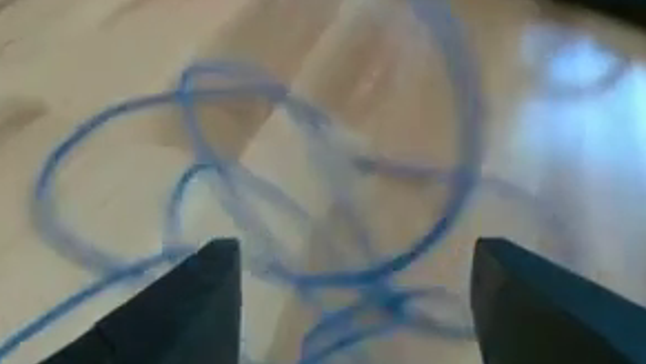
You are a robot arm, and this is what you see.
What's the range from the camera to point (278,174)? 262 mm
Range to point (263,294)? 217 mm
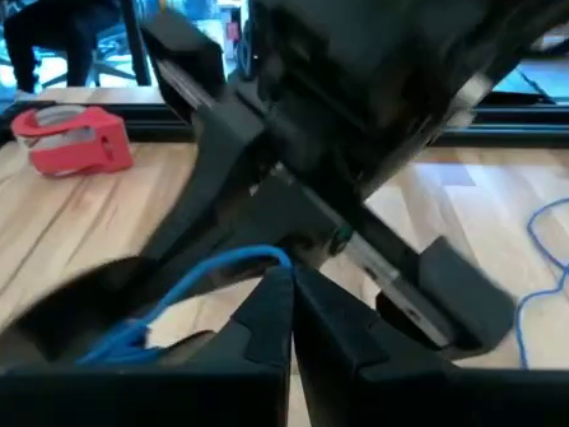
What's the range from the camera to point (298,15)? 116 mm
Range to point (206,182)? 152 mm
